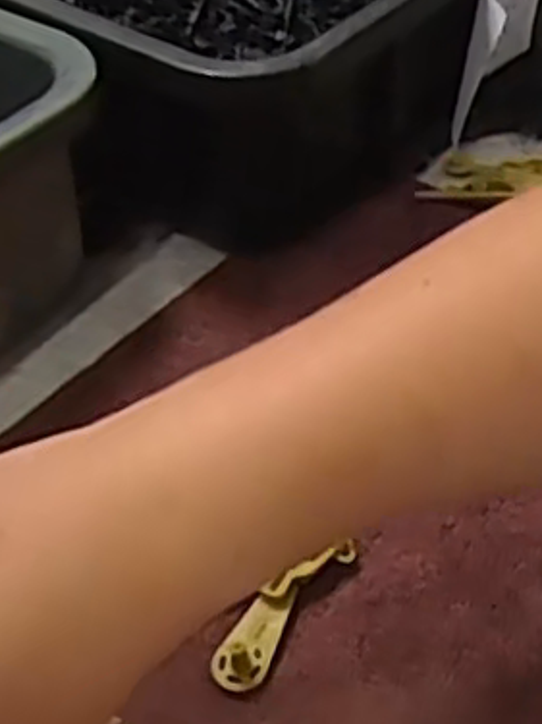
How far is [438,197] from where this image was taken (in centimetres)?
48.7

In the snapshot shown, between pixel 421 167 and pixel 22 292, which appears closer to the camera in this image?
pixel 22 292

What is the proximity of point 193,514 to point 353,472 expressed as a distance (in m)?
0.03

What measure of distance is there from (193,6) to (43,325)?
0.735 ft

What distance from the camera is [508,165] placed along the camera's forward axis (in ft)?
1.64

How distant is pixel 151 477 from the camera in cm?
23.4

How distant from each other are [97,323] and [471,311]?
23.8 cm

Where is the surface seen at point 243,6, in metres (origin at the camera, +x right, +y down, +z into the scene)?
(-0.015, -0.194, 0.600)

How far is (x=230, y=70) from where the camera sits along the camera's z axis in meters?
0.40

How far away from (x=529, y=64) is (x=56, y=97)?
28.2 centimetres

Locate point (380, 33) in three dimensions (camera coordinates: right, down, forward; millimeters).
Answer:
(43, -129, 430)

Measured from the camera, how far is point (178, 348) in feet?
1.41

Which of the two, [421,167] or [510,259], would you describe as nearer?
[510,259]

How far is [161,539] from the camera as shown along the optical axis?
230 mm

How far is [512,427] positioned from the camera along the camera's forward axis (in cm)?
24.1

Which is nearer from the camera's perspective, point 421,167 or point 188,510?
point 188,510

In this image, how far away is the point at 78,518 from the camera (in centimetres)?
23.4

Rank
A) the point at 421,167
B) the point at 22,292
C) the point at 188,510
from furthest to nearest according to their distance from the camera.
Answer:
the point at 421,167
the point at 22,292
the point at 188,510

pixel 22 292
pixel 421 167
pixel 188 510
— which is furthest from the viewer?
pixel 421 167

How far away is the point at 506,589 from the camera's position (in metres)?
0.34

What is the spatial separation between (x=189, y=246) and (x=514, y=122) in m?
0.18

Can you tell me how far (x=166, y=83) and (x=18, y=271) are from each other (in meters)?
0.09

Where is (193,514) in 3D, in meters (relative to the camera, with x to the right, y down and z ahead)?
(-0.015, 0.030, 0.231)
